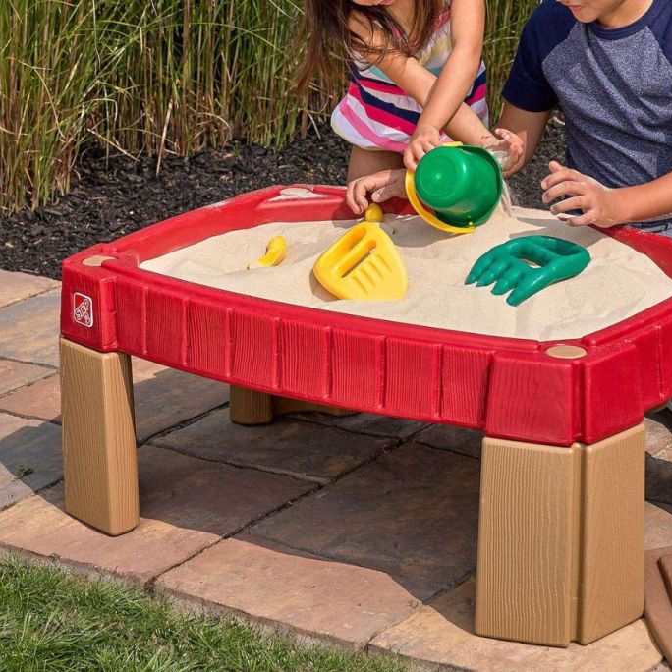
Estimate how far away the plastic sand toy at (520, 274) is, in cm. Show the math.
Opposite edges: (465, 284), (590, 256)
Real size: about 21.9 cm
Size in the image = sqrt((590 - 465)^2 + (284 - 256)^2) = 128 px
Focal length: about 2150 px
Distance = focal length * real size / size in the image = 2150 * 21.9 / 128 = 367.9 cm
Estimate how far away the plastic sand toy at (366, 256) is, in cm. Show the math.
Opposite edges: (312, 270), (407, 270)
Real size: about 16.3 cm
Size in the image = 407 - 312 = 95 px
Distance = focal length * real size / size in the image = 2150 * 16.3 / 95 = 368.9 cm
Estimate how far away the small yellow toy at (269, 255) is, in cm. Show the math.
Opposite edges: (282, 236), (253, 269)
Real size: about 8.2 cm
Size in the image = sqrt((282 - 253)^2 + (269 - 236)^2) = 44 px
Distance = focal length * real size / size in the image = 2150 * 8.2 / 44 = 400.7 cm
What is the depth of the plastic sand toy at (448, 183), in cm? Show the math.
Opposite edges: (405, 187), (504, 187)
Real size: about 17.7 cm
Size in the image = 504 - 405 = 99 px
Distance = focal length * real size / size in the image = 2150 * 17.7 / 99 = 384.4 cm
